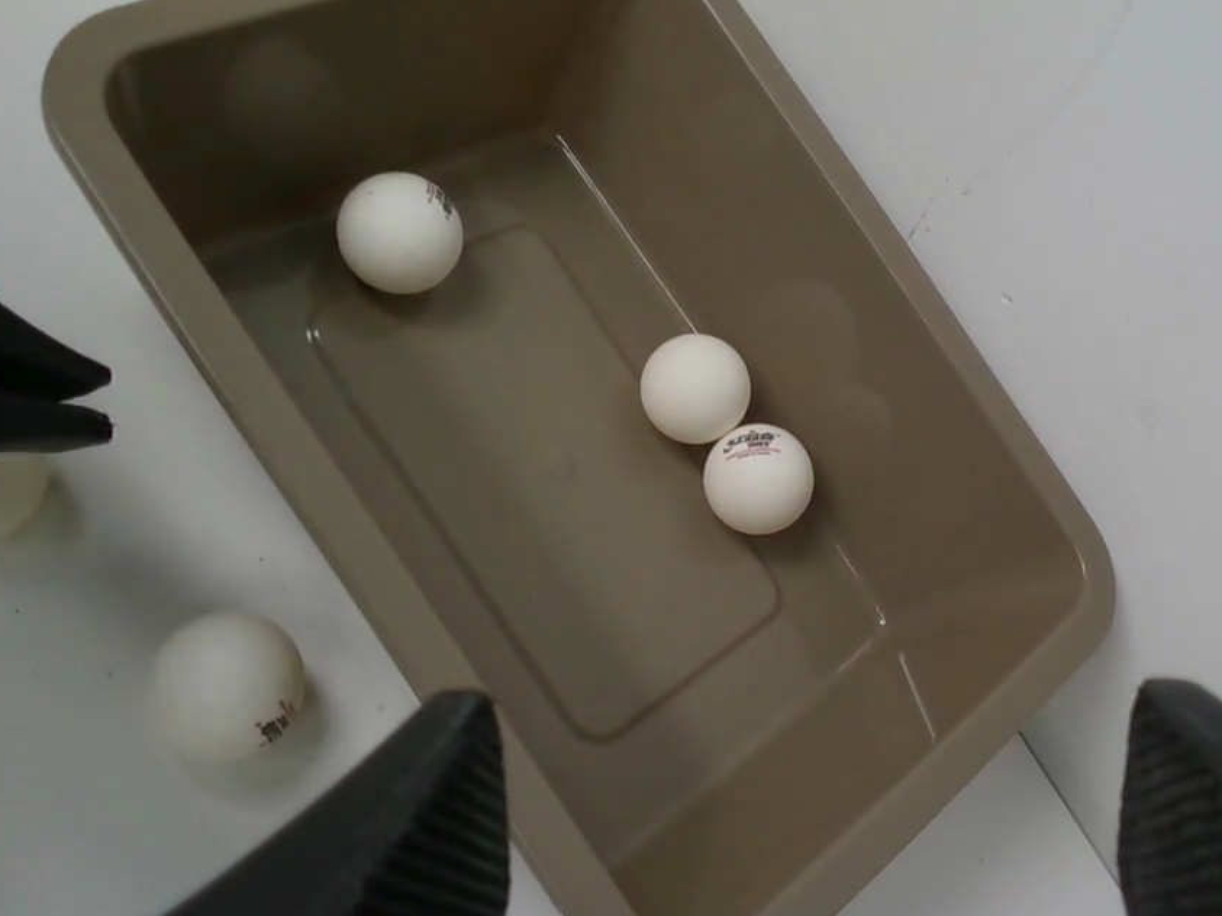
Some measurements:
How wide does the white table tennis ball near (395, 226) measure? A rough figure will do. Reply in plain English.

I'd estimate 4 centimeters.

